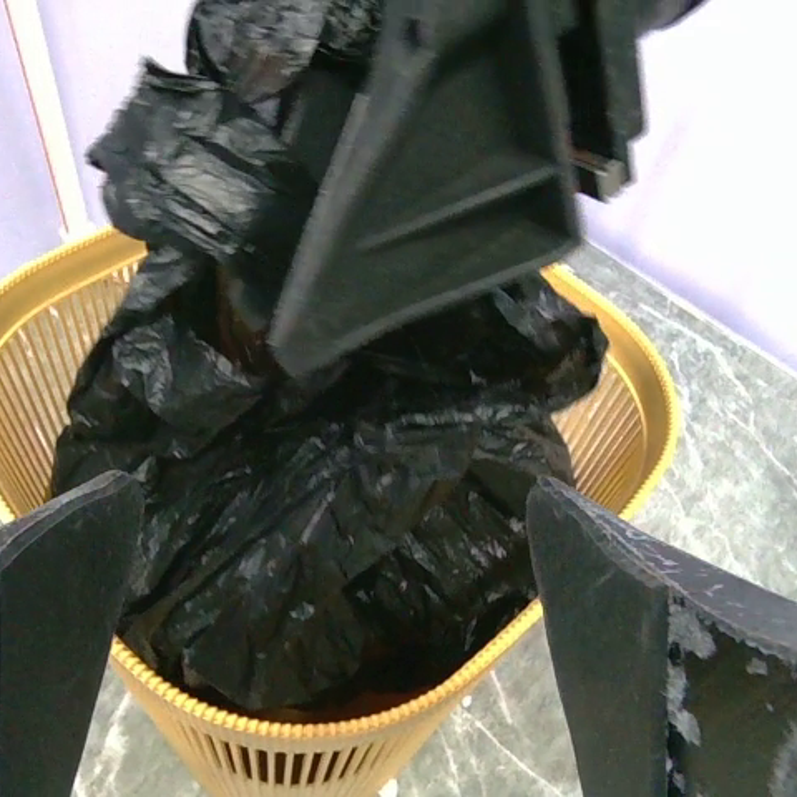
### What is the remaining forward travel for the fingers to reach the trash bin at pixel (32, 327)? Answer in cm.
The trash bin at pixel (32, 327) is 13.5 centimetres ahead.

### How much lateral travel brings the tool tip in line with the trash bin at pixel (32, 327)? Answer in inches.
Roughly 5.3 inches left.

